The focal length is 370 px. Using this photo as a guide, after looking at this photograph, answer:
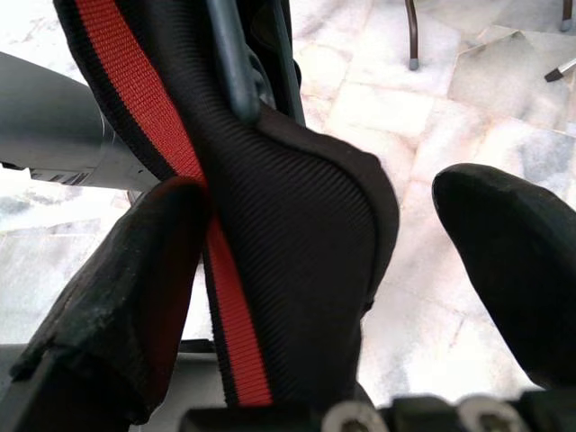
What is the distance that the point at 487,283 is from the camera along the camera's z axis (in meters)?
0.08

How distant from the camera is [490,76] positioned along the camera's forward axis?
97.2 cm

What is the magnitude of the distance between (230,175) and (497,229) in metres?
0.06

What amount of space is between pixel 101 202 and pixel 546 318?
1021mm

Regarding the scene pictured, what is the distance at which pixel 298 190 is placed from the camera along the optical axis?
0.08 meters

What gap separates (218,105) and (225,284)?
0.04 metres

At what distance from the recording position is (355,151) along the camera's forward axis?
3.30 inches

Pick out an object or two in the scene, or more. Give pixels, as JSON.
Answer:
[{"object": "dark grey hanger", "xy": [236, 62]}]

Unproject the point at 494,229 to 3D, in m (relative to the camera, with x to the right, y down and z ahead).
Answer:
(0.045, 0.004, 0.079)

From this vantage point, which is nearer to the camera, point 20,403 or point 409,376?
point 20,403

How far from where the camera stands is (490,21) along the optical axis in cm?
104.4

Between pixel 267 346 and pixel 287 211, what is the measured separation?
0.03 metres

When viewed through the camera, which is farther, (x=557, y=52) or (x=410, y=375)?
(x=557, y=52)

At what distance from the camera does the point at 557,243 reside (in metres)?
0.06

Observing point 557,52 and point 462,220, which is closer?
point 462,220

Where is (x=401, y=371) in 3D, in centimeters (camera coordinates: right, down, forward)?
(22.4, 31.3, 71.1)

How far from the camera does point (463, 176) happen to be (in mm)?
91

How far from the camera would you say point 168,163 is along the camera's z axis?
0.10m
